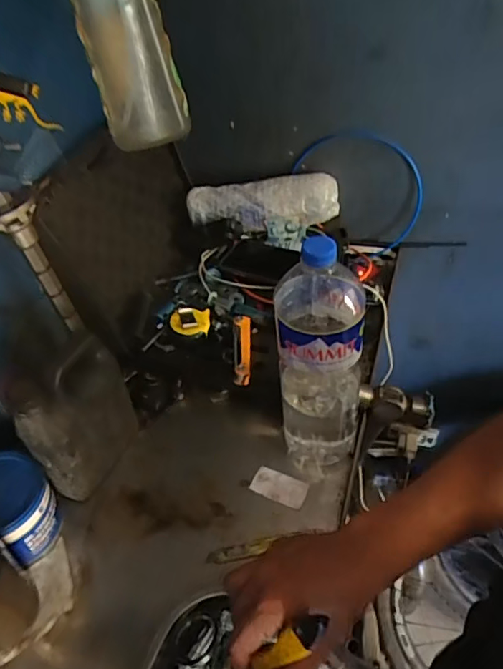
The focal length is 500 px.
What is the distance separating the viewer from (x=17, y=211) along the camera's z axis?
1.671ft

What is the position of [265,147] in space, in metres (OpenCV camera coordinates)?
(0.023, -0.315, 0.847)

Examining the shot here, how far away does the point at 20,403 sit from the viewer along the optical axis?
0.501m

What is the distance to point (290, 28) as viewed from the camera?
598 millimetres

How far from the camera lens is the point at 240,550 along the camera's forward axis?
56.6 cm

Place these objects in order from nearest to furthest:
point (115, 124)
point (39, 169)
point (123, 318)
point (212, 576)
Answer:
point (115, 124)
point (212, 576)
point (39, 169)
point (123, 318)

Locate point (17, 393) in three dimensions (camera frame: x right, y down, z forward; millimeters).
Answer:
(-234, 59, 503)

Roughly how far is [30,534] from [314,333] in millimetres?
376

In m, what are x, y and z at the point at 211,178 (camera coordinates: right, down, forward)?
(-0.077, -0.297, 0.957)

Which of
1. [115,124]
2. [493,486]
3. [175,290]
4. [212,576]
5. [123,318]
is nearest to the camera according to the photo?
[115,124]

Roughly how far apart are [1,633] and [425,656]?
3.076 ft

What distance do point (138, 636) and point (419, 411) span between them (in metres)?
0.416

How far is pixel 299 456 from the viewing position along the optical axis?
24.82 inches

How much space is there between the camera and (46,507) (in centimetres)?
54.8

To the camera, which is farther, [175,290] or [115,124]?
[175,290]

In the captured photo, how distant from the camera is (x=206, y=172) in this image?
94.6 cm

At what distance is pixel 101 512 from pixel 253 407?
0.769 ft

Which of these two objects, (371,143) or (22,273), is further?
(371,143)

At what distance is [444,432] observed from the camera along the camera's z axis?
1226 mm

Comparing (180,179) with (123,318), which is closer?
(123,318)

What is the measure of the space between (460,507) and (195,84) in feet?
2.455

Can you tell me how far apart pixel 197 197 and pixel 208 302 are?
200 mm

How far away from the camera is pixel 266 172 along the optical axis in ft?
2.966
